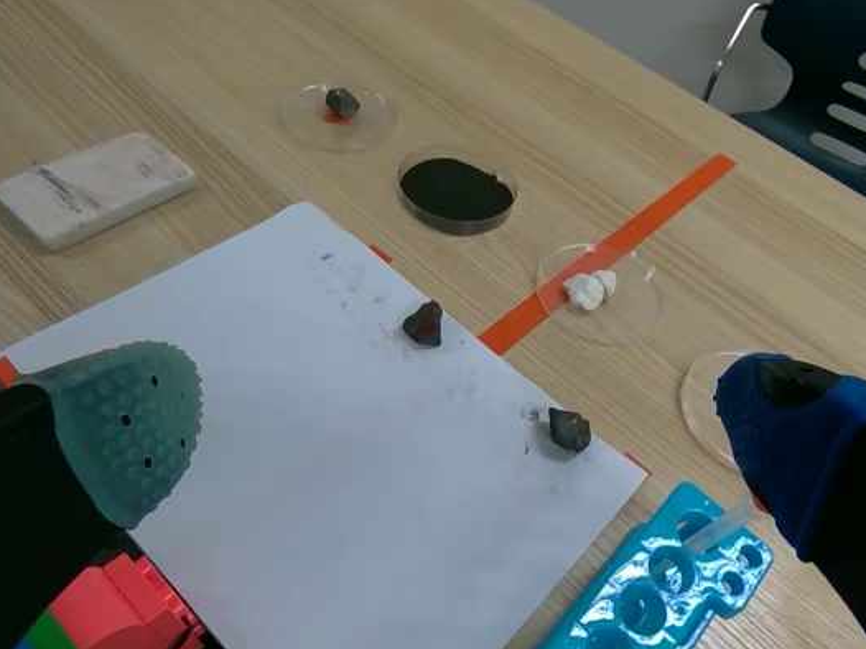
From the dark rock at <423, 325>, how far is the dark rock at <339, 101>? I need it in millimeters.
approximately 229mm
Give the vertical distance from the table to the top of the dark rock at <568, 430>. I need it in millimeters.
approximately 18mm
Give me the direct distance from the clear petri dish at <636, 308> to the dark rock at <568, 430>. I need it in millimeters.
approximately 126mm
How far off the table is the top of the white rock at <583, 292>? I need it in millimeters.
approximately 16mm
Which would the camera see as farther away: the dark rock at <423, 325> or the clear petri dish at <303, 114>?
the clear petri dish
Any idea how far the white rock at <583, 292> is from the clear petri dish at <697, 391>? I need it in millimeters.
approximately 98mm
